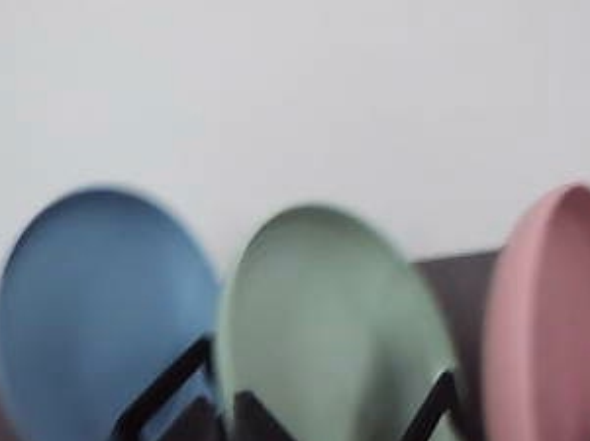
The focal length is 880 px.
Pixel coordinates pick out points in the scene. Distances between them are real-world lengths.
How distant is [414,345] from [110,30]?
0.383 metres

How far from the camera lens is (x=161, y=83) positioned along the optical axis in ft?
2.490

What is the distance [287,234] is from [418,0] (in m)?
0.313

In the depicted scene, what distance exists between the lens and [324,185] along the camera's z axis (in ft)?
2.585

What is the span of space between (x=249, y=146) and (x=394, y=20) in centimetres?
16.2

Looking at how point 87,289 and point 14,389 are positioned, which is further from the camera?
point 87,289

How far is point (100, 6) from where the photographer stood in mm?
735

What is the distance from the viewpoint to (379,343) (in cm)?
54.4

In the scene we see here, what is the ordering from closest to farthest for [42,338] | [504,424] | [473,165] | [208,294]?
[504,424] → [42,338] → [208,294] → [473,165]

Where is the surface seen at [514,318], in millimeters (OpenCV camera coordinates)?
(87, 39, 364)

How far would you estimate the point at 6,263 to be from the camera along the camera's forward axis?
505mm

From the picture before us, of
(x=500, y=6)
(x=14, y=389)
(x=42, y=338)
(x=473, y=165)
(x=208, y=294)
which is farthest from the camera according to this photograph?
(x=473, y=165)

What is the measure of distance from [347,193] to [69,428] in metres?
0.348

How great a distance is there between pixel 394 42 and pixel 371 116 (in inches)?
2.58

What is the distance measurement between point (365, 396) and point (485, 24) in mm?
346

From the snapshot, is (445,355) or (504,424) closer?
(504,424)

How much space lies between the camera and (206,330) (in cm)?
62.9

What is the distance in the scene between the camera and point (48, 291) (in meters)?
0.548

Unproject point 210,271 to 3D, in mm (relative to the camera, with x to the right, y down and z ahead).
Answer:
(-60, 36, 629)

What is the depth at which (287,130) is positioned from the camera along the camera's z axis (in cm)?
76.9

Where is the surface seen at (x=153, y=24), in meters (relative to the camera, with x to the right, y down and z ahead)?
(-0.119, -0.166, 0.739)

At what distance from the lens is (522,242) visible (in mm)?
382

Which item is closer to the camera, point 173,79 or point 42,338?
point 42,338
